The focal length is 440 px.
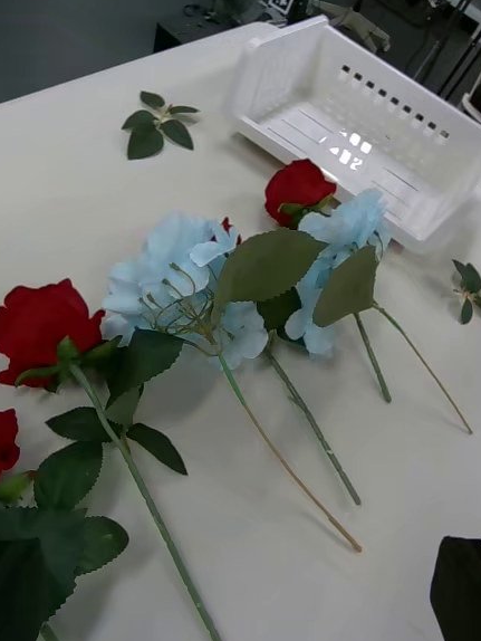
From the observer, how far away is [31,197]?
46.9 centimetres

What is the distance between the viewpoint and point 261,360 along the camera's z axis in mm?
441

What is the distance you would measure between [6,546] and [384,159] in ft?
2.622

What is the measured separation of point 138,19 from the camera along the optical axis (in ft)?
8.088

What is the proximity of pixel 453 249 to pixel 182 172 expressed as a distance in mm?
425

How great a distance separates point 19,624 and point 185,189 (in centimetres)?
52.2

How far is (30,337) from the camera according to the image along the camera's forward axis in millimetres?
320

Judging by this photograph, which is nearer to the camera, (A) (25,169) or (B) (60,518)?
(B) (60,518)

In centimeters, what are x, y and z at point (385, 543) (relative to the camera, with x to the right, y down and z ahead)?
(12.6, 19.4, 37.2)

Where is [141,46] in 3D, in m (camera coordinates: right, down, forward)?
(-0.518, -1.431, 2.309)

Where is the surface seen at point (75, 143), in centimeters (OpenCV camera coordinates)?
(-20.2, -21.6, 53.8)

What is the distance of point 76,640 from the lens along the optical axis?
0.270 m

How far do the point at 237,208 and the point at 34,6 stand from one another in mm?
2403

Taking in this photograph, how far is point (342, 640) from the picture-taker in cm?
31.7

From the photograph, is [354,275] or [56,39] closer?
[354,275]

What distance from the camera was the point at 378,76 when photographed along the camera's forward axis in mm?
729

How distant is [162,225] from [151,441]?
0.564ft

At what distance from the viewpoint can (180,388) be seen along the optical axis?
0.395 m

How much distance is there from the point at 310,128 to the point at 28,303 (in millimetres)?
585

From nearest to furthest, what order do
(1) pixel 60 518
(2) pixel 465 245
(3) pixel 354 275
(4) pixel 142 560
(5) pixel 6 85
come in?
(1) pixel 60 518 → (4) pixel 142 560 → (3) pixel 354 275 → (2) pixel 465 245 → (5) pixel 6 85

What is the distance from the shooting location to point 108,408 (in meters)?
0.346

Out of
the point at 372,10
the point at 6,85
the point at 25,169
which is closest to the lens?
the point at 25,169

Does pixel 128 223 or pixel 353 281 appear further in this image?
pixel 128 223
